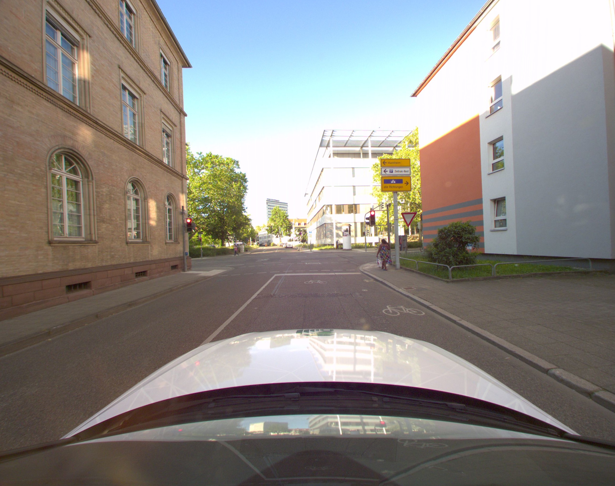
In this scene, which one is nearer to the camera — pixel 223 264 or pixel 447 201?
pixel 447 201

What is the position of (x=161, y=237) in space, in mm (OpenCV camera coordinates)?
(-7839, -226, 12035)

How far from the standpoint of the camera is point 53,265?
6.43 meters

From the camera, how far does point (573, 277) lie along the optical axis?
7.03m

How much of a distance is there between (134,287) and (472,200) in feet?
54.1

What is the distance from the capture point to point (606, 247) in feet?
23.9

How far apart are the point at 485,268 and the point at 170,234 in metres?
15.7

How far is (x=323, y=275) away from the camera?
1068 cm

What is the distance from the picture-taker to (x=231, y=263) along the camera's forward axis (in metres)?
20.3

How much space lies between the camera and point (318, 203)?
58.2 meters

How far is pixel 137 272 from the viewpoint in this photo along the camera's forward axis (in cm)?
1044

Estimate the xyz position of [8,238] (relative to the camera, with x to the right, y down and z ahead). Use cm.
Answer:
(-715, -7, 542)

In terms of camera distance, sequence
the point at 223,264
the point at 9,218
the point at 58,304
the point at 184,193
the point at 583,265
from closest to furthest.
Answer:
the point at 9,218 < the point at 58,304 < the point at 583,265 < the point at 184,193 < the point at 223,264

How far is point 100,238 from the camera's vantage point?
319 inches

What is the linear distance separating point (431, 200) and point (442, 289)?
1122cm

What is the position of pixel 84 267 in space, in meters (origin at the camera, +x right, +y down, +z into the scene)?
(-7.32, 0.83, 7.41)

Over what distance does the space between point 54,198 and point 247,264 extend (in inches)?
475

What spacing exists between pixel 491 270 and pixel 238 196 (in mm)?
31633

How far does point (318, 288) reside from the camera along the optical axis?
7623mm

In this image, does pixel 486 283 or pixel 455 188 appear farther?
pixel 455 188

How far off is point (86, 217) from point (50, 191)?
1.48 meters

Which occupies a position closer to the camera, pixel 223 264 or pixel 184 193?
pixel 184 193

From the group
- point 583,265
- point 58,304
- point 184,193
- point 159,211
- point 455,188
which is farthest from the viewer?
point 184,193
